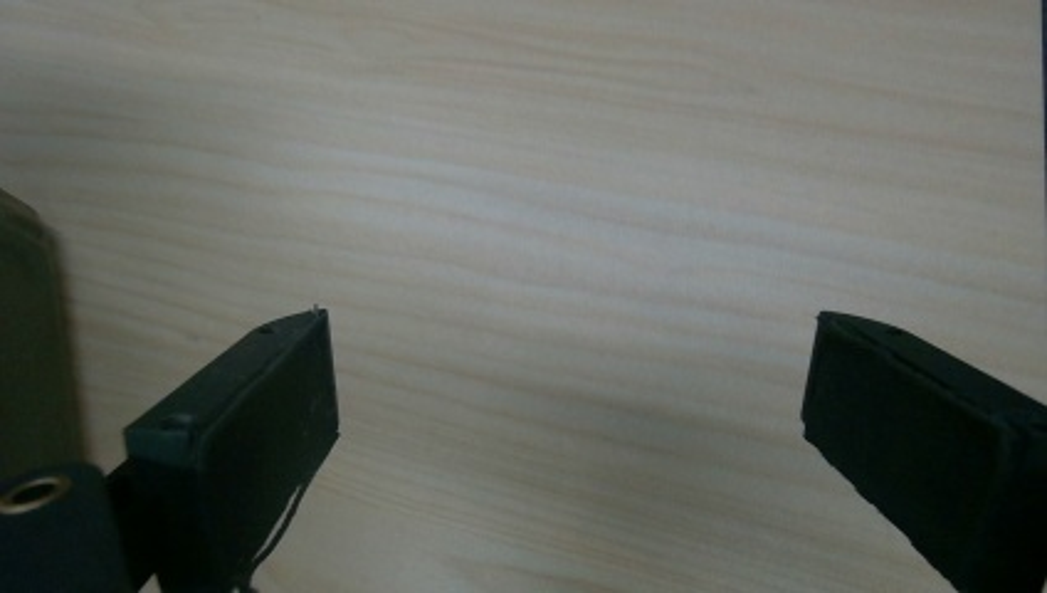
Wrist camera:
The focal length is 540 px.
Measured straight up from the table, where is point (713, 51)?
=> 0.0 cm
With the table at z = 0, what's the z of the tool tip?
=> 5.0 cm
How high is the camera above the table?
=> 15.8 cm
